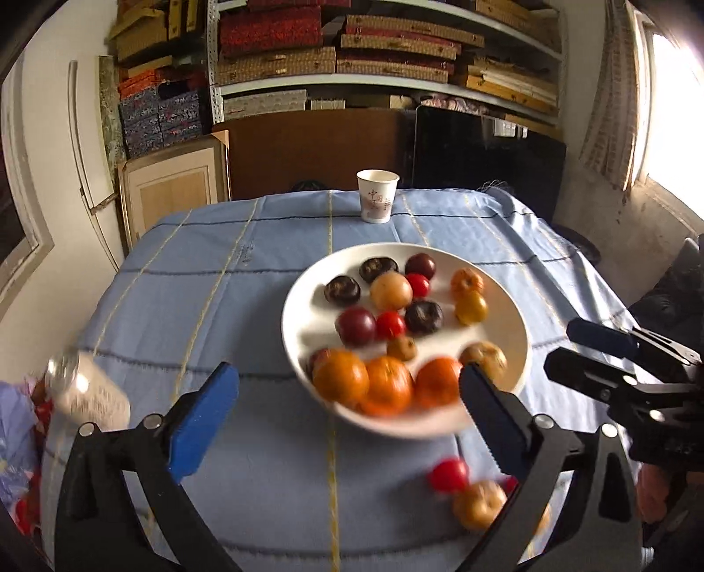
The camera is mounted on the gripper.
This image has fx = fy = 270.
Is the orange at (341, 377) less than 3 inches from the camera?
nope

what is distance of the spot at (288, 479) to the camera
Measure in inches. Round it. Say it as you would aloud.
seven inches

Am I right that the spot at (457, 273) is closer to the camera than the spot at (521, 350), or not?
nope

Give me the depth of the paper cup at (377, 196). Measure in inches. Round it. Say it as you would aloud.
seventeen inches

From the camera, how far is the small brown fruit at (401, 348)? Measure in inches. Round it. Say it as you would aloud.
nine inches

I'd like the distance from the camera to the white plate at (304, 304). Measure in inches. Round it. Say it as you would aloud.
eleven inches

